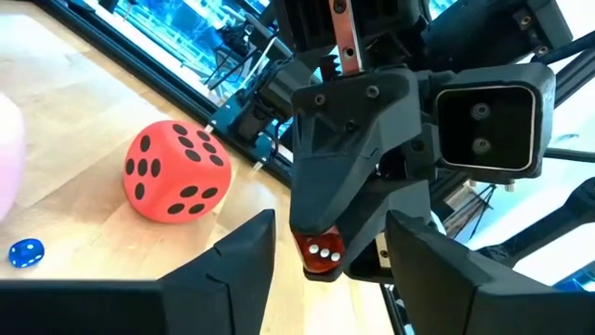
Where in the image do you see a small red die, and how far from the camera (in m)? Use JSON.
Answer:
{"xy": [319, 253], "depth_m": 0.114}

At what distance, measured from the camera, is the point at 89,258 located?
237 millimetres

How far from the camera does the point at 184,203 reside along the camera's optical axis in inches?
11.79

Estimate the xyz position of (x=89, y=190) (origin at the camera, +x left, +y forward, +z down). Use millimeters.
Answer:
(198, 281, 18)

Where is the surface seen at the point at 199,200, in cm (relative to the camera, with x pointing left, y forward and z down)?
(10.3, 30.9, 3.0)

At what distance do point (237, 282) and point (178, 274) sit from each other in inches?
0.48

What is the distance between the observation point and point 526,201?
9.647 feet

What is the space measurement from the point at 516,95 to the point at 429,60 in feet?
0.233

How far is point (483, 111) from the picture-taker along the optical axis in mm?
149

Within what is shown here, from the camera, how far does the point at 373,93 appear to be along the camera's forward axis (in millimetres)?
130

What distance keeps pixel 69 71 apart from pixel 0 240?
272mm

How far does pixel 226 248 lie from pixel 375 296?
0.499 m

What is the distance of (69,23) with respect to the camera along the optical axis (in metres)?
0.462

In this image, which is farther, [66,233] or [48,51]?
[48,51]

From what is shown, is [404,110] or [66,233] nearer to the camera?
[404,110]

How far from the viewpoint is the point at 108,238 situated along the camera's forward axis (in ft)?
0.849

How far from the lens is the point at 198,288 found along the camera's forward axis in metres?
0.047

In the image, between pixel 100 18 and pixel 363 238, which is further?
pixel 100 18
